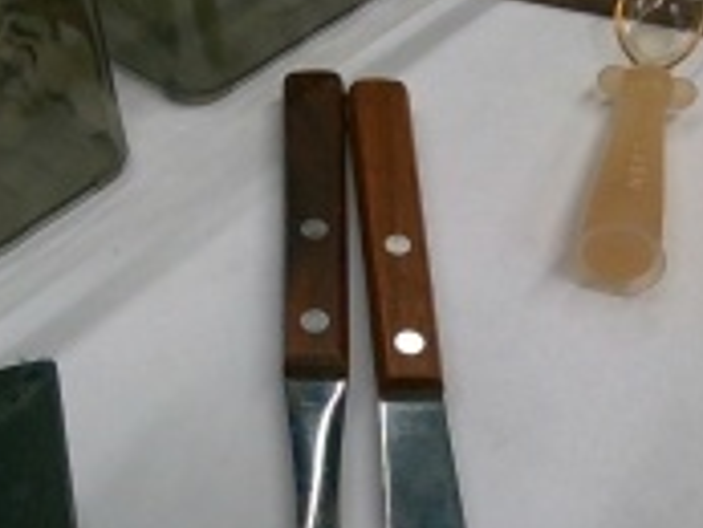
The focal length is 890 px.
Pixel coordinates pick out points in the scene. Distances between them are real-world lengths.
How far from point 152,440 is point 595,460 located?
8.7 centimetres

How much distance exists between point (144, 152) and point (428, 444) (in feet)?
0.366

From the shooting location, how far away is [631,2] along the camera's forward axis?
10.96 inches

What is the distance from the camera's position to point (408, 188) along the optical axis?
21.0cm

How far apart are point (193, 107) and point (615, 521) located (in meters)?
0.154

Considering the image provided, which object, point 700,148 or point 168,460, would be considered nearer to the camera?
point 168,460

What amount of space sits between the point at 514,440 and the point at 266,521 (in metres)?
0.051

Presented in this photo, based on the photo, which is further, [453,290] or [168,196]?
[168,196]

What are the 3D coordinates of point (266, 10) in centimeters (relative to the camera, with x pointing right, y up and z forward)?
(-2.2, 6.8, 24.5)

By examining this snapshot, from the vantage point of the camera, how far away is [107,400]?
0.179 meters

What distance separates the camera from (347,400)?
7.00 inches

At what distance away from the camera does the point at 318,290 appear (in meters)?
0.187

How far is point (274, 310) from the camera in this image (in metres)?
0.196

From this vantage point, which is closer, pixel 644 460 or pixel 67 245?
pixel 644 460

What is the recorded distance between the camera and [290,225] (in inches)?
7.89

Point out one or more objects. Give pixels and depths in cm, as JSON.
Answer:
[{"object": "amber plastic spoon", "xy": [627, 180], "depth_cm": 20.8}, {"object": "wooden-handled fork", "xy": [323, 456], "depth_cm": 16.6}]

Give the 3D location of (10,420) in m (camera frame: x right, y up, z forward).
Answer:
(-0.029, -0.014, 0.077)

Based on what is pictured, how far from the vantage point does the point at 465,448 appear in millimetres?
172
